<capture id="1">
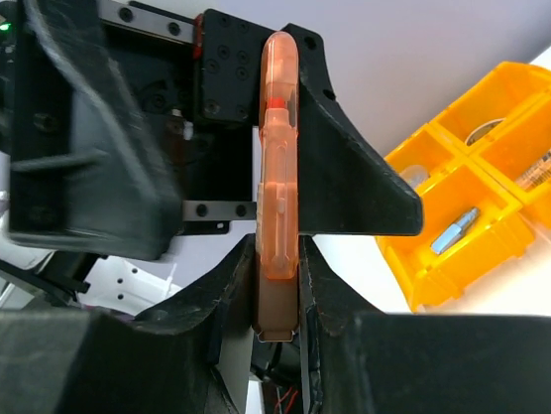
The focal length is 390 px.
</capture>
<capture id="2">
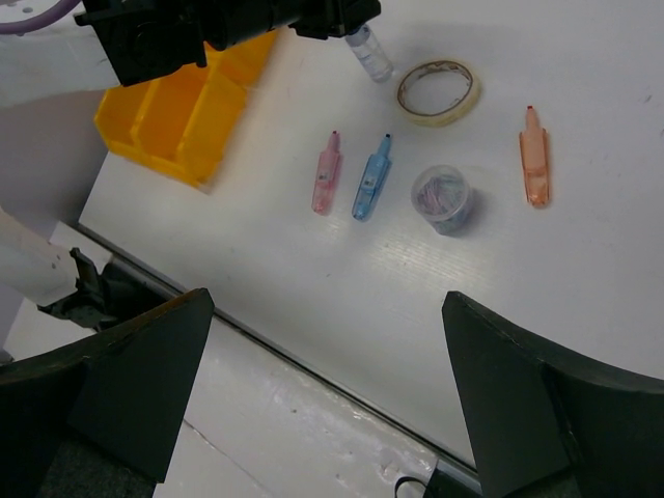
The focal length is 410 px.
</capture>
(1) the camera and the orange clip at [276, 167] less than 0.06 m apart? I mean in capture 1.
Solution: No.
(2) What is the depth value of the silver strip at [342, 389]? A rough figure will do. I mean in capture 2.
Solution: Looks like 0.48 m.
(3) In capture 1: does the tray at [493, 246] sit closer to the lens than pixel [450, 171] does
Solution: Yes.
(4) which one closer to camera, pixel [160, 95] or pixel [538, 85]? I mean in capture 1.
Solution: The nearer one is pixel [160, 95].
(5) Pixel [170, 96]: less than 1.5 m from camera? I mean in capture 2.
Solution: Yes.
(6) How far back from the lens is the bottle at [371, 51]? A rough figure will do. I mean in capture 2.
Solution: Around 0.49 m.
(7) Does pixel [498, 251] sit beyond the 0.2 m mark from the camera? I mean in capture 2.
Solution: Yes.
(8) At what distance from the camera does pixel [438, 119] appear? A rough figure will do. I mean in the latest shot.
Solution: Somewhere near 0.48 m.
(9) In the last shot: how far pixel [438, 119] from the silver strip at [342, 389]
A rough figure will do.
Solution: The distance is about 0.34 m.
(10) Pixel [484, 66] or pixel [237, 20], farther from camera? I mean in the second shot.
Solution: Pixel [484, 66] is the farther one.
